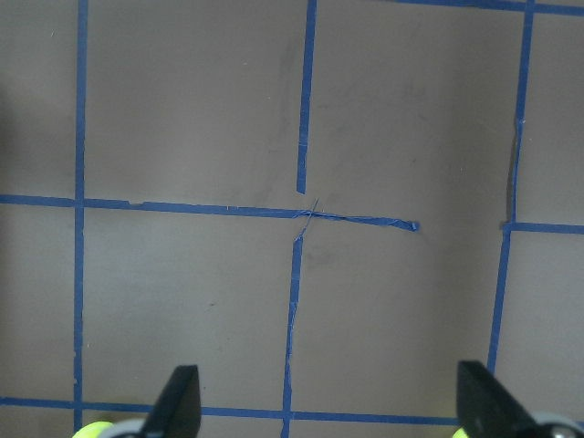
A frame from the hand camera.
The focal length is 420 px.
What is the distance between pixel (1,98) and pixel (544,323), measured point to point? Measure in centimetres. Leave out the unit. 66
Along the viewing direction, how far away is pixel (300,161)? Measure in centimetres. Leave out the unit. 47
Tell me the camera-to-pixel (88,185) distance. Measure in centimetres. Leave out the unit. 47
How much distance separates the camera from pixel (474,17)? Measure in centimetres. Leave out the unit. 45
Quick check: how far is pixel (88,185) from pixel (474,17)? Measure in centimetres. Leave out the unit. 46
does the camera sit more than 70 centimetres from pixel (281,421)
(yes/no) No
